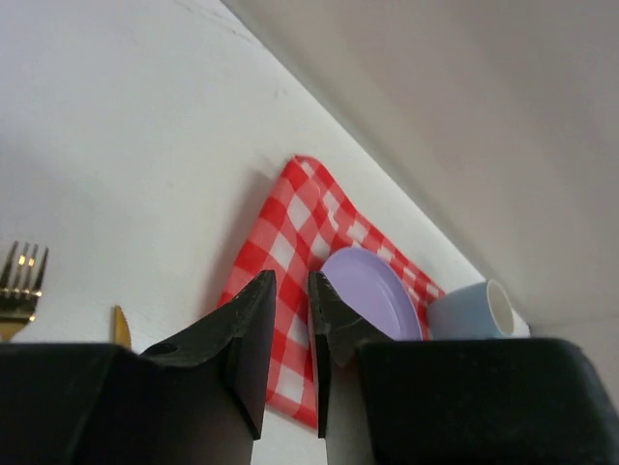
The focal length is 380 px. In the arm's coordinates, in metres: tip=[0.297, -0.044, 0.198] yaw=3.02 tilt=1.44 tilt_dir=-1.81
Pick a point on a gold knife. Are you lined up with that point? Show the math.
Gold knife: at (121, 328)
Going straight down, the gripper lands at: (129, 356)
Gap right in the image ≈ -0.010 m
Gap up in the image ≈ 0.019 m
Image right, in the arm's axes = (cos(yaw), sin(yaw)) = (cos(3.02), sin(3.02)) = (-0.993, 0.121)
Image up, in the arm's axes = (-sin(yaw), cos(yaw)) = (-0.121, -0.993)
Move = gap right × image right + gap up × image up = -0.010 × (-0.993, 0.121) + 0.019 × (-0.121, -0.993) = (0.008, -0.020) m
Goal = tip + move = (0.297, -0.044) + (0.008, -0.020) = (0.305, -0.064) m
Distance to move = √(0.008² + (-0.020)²) = 0.022 m
Lined up (within 0.02 m)? 0.022 ≥ 0.02, so no
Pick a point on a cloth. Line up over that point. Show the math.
Cloth: at (308, 220)
Going straight down, the gripper lands at: (129, 356)
Gap right in the image ≈ 0.147 m
Gap up in the image ≈ 0.163 m
Image right, in the arm's axes = (cos(yaw), sin(yaw)) = (cos(3.02), sin(3.02)) = (-0.993, 0.121)
Image up, in the arm's axes = (-sin(yaw), cos(yaw)) = (-0.121, -0.993)
Move = gap right × image right + gap up × image up = 0.147 × (-0.993, 0.121) + 0.163 × (-0.121, -0.993) = (-0.166, -0.144) m
Goal = tip + move = (0.297, -0.044) + (-0.166, -0.144) = (0.131, -0.188) m
Distance to move = √((-0.166)² + (-0.144)²) = 0.220 m
Lined up before moving (within 0.02 m)? 0.220 ≥ 0.02, so no
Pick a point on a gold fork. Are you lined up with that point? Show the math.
Gold fork: at (20, 295)
Going straight down, the gripper lands at: (129, 356)
Gap right in the image ≈ -0.077 m
Gap up in the image ≈ 0.028 m
Image right, in the arm's axes = (cos(yaw), sin(yaw)) = (cos(3.02), sin(3.02)) = (-0.993, 0.121)
Image up, in the arm's axes = (-sin(yaw), cos(yaw)) = (-0.121, -0.993)
Move = gap right × image right + gap up × image up = -0.077 × (-0.993, 0.121) + 0.028 × (-0.121, -0.993) = (0.073, -0.037) m
Goal = tip + move = (0.297, -0.044) + (0.073, -0.037) = (0.370, -0.081) m
Distance to move = √(0.073² + (-0.037)²) = 0.082 m
Lined up (within 0.02 m)? 0.082 ≥ 0.02, so no
